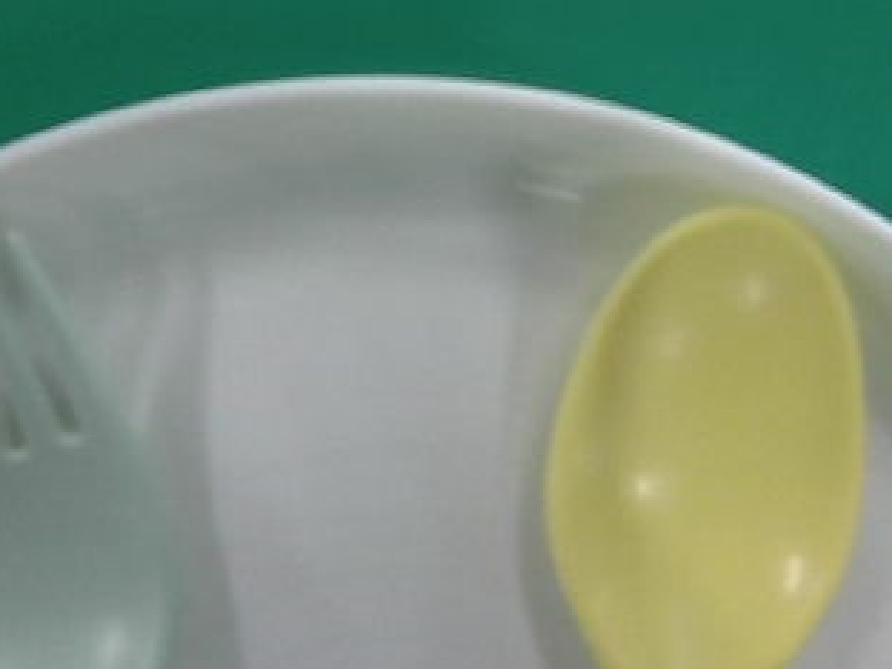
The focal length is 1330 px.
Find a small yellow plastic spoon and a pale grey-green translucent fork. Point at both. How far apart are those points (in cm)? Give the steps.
Small yellow plastic spoon: at (710, 447), depth ~ 14.5 cm
Pale grey-green translucent fork: at (21, 533), depth ~ 14.5 cm
Offset in the image plane ~ 7.6 cm
Depth offset = 14.5 - 14.5 = 0.0 cm
Distance = sqrt(offset in the image plane**2 + depth offset**2) = sqrt(7.6**2 + 0.0**2) = 7.6 cm
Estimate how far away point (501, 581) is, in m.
0.152
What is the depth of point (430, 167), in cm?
14.4
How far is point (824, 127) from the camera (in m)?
0.157
